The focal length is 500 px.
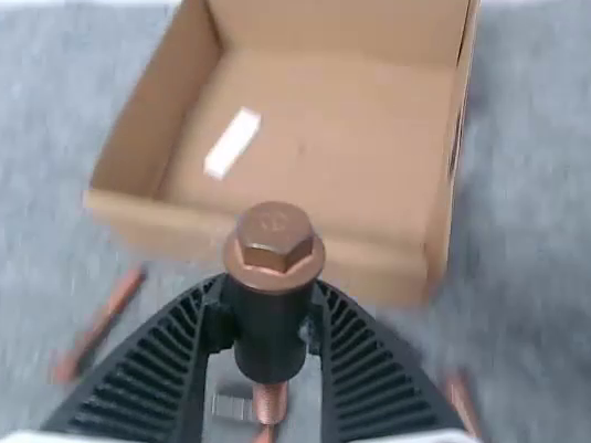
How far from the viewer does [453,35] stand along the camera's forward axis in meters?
0.336

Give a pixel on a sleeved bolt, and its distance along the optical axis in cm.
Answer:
[273, 246], 10.4 cm

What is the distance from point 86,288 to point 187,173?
0.323 feet

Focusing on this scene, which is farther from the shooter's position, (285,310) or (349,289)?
(349,289)

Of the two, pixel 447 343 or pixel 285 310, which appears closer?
pixel 285 310

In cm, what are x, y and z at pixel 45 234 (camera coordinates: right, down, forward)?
(-17.0, 0.9, 34.3)

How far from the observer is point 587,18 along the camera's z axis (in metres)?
0.362

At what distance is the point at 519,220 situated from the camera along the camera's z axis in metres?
0.299

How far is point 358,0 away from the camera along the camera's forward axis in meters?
0.333

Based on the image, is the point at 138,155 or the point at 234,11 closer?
the point at 138,155

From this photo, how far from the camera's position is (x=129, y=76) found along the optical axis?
1.321 ft

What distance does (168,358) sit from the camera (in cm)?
9.9

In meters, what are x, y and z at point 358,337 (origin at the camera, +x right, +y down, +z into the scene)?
(0.013, 0.025, 0.107)

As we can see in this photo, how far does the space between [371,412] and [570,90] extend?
0.326 m

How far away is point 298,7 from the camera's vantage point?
0.347 meters

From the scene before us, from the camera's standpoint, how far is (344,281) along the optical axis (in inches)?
10.77

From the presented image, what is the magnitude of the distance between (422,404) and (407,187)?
0.241 meters

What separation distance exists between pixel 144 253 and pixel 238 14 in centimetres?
18.4
